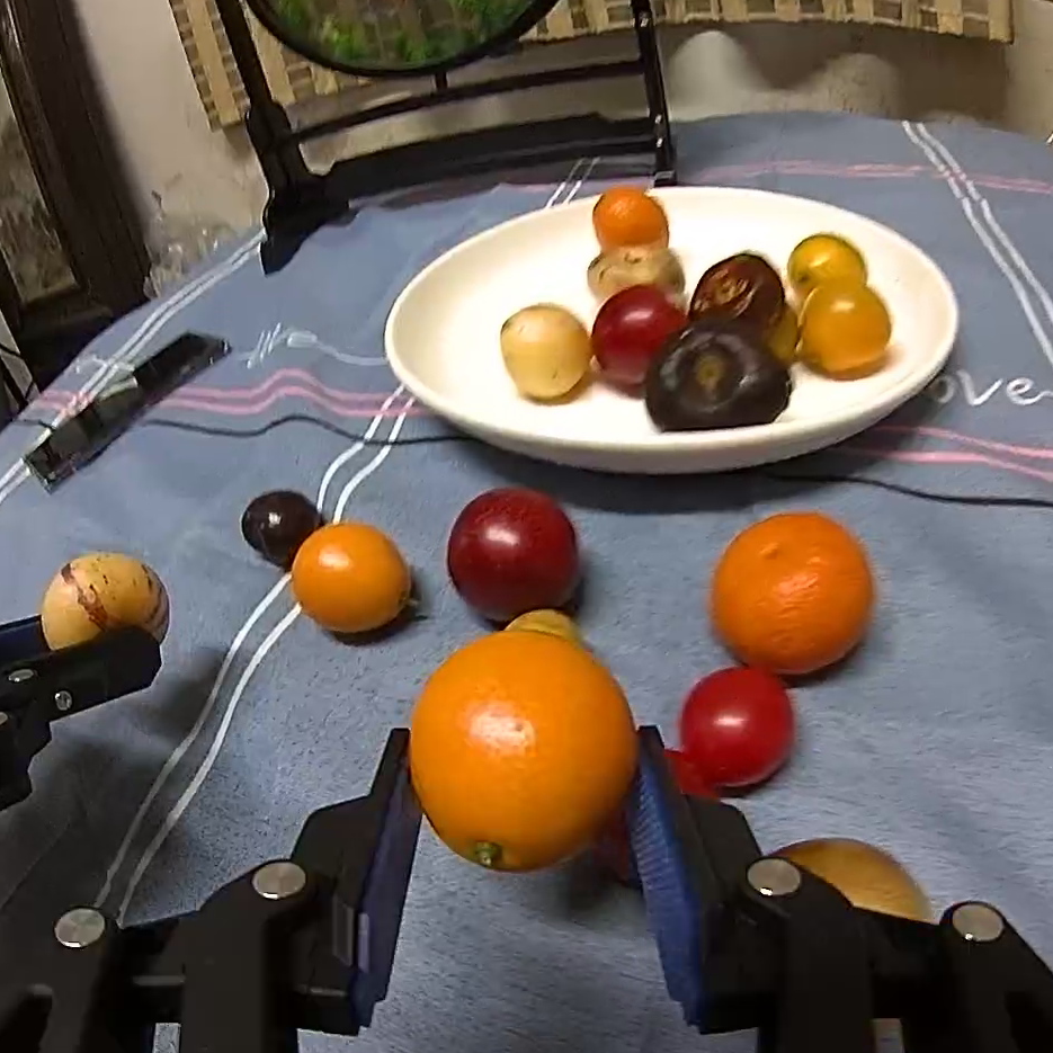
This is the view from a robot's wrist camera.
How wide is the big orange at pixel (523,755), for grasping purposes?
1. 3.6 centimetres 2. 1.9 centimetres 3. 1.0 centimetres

1

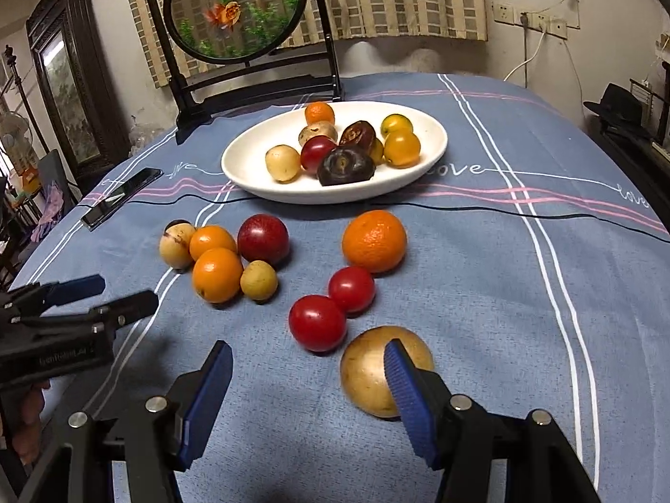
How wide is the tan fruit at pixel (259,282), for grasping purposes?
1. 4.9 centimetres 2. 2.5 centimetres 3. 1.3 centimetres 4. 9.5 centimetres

2

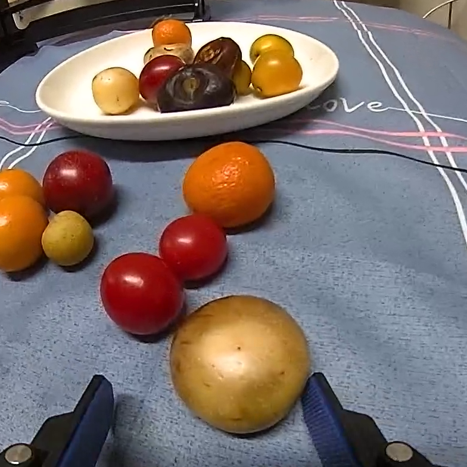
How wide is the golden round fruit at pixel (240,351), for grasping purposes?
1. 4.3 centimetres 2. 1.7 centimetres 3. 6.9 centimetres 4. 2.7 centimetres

1

